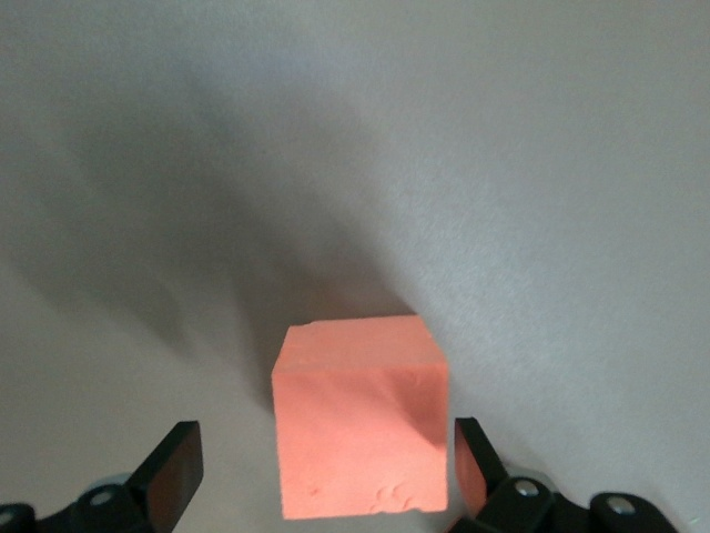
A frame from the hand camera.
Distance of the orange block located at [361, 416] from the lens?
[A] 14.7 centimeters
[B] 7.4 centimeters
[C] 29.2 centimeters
[A]
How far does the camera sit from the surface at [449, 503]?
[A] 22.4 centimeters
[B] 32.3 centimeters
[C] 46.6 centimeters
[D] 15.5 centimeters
[A]
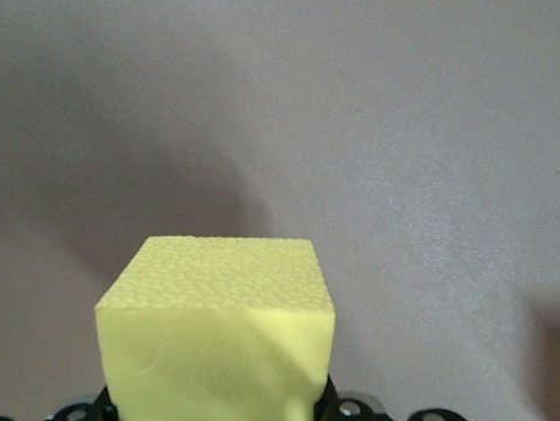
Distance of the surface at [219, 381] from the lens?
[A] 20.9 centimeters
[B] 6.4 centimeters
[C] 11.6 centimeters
[C]
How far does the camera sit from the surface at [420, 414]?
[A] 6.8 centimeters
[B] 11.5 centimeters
[B]
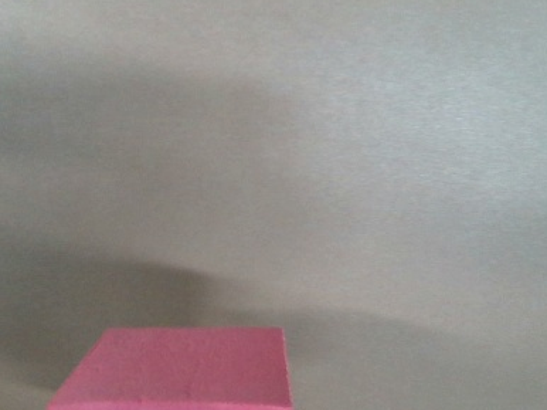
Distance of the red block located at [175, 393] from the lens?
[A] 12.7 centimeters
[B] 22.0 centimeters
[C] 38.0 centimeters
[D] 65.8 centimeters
[A]
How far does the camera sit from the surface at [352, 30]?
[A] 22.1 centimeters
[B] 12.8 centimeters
[A]
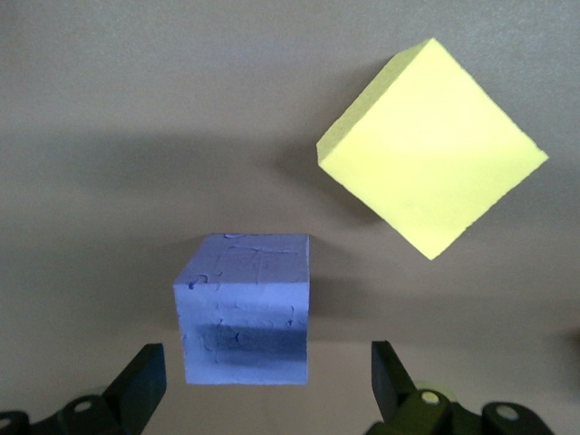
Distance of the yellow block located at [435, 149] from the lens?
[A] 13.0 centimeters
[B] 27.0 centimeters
[A]
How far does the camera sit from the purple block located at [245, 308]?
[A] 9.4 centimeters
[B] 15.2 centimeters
[B]
